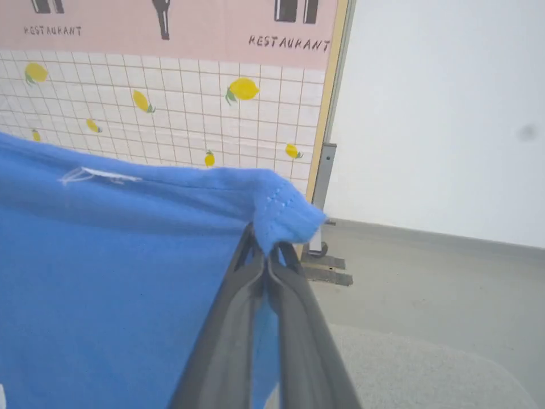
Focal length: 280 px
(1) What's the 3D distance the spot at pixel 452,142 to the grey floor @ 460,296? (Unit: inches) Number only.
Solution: 17.0
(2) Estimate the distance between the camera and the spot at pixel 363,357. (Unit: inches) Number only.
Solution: 14.2
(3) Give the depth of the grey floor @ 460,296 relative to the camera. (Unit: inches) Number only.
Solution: 31.9
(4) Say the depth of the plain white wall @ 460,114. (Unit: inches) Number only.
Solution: 28.0
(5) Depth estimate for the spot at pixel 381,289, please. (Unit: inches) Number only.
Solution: 32.0
